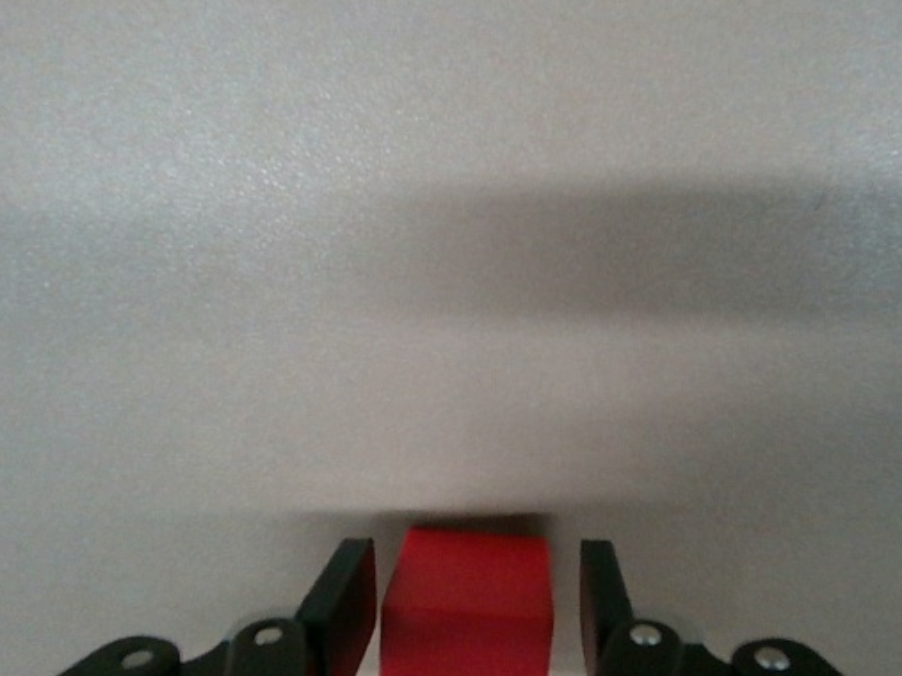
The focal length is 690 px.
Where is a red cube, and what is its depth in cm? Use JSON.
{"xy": [468, 641], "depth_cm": 13.7}
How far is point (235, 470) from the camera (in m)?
0.17
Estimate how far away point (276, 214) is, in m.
0.15
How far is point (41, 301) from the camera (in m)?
0.16
